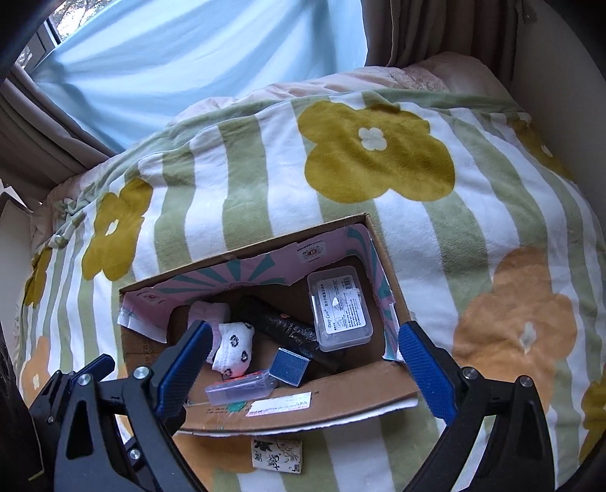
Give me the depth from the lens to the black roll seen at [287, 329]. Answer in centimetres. 25.8
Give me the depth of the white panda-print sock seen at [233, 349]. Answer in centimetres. 24.1
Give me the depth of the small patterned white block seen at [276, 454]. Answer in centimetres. 20.6
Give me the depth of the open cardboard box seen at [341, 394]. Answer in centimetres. 18.9
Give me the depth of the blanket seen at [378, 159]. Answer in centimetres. 32.1
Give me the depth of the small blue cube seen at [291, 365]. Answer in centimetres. 23.4
